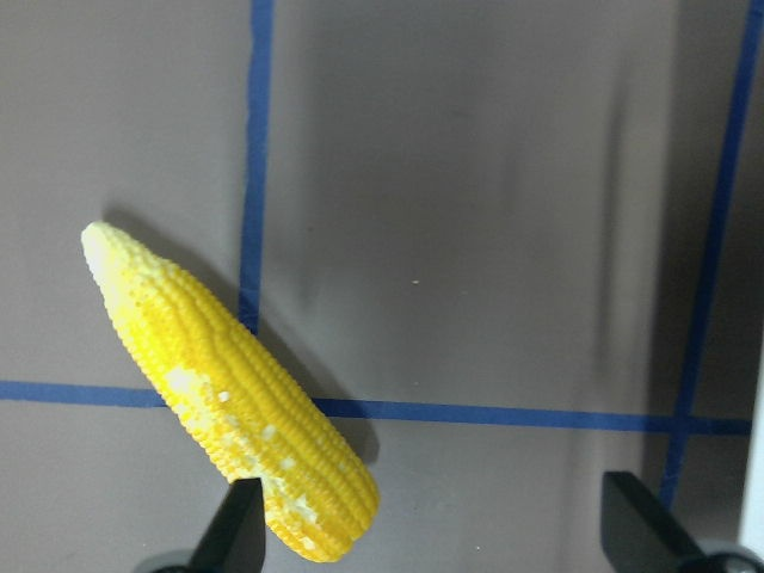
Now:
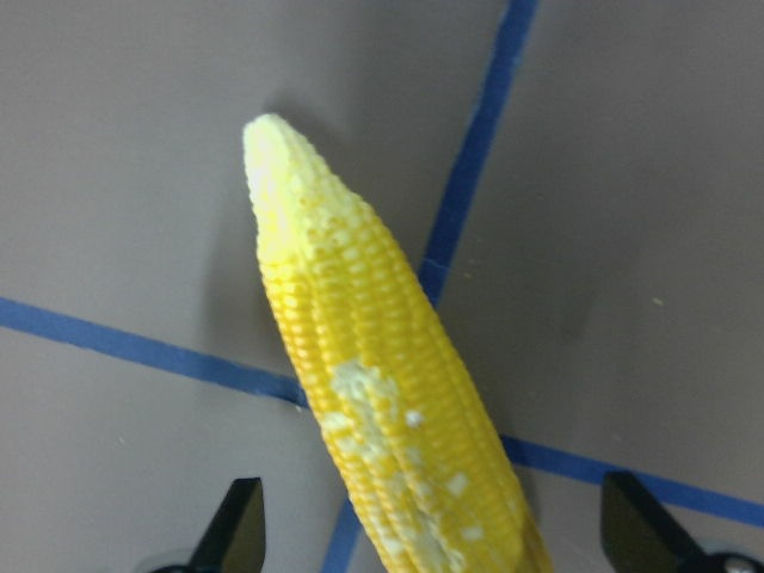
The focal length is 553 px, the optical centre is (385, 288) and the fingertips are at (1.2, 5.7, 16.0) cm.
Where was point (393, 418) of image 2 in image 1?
[211, 399]
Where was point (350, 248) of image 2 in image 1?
[158, 297]
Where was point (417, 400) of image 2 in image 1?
[226, 384]
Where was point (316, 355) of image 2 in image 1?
[153, 370]
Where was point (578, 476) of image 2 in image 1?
[397, 416]
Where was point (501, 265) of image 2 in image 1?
[296, 281]
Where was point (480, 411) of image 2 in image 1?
[286, 384]
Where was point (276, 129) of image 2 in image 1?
[100, 230]
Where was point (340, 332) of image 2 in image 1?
[162, 352]
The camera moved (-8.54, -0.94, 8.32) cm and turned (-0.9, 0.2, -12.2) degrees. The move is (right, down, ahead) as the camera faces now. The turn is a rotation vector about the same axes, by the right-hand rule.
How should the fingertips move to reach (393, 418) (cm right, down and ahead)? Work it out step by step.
In image 1: (211, 399)
Lens distortion: small
Without the rotation = (211, 399) rotated by (0.9, -0.2, 12.2) degrees = (191, 351)
Parallax in x = 191 - 393 = -202 px
Pixels from centre = 191 - 385 = -194 px
Depth = (focal length * move right - pixels from centre * move ahead) / parallax = (553 * (-8.54) - (-194) * 8.32) / (-202) = (-4722.62 - (-1614.08)) / (-202) = -3108.54 / (-202) = 15.4 cm
Right of the camera = (x - centre x) * depth / focal length = (393 - 385) * 15.4 / 553 = 0.2 cm
Down from the camera = (y - centre y) * depth / focal length = (418 - 288) * 15.4 / 553 = 3.6 cm
From the fingertips = (right, down, depth) - fingertips = (0.2, 3.6, 15.4) - (1.2, 5.7, 16.0) = (-1.0, -2.1, -0.6) cm
Between the fingers? no
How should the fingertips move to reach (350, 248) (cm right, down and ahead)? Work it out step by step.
In image 1: (158, 297)
Lens distortion: small
Without the rotation = (158, 297) rotated by (0.9, -0.2, 12.2) degrees = (160, 240)
Parallax in x = 160 - 350 = -190 px
Pixels from centre = 160 - 385 = -225 px
Depth = (focal length * move right - pixels from centre * move ahead) / parallax = (553 * (-8.54) - (-225) * 8.32) / (-190) = (-4722.62 - (-1872)) / (-190) = -2850.62 / (-190) = 15.0 cm
Right of the camera = (x - centre x) * depth / focal length = (350 - 385) * 15.0 / 553 = -0.9 cm
Down from the camera = (y - centre y) * depth / focal length = (248 - 288) * 15.0 / 553 = -1.1 cm
From the fingertips = (right, down, depth) - fingertips = (-0.9, -1.1, 15.0) - (1.2, 5.7, 16.0) = (-2.1, -6.8, -1.0) cm
Between the fingers? no
